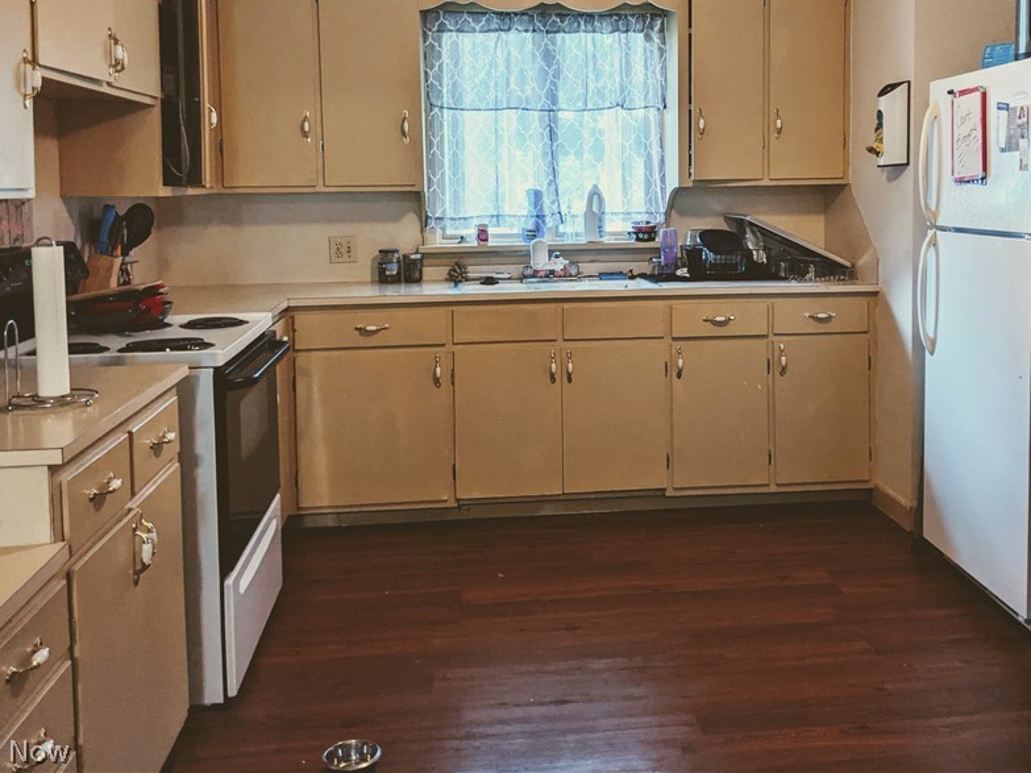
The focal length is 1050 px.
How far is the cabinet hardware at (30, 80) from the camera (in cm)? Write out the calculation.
Endpoints: (29, 55), (28, 107)
Actual size ≈ 11.9 cm
Size in the image = √((29 − 28)² + (107 − 55)²) = 52 px
Distance = focal length × actual size ÷ size in the image = 1050 × 11.9 ÷ 52 = 240.3 cm
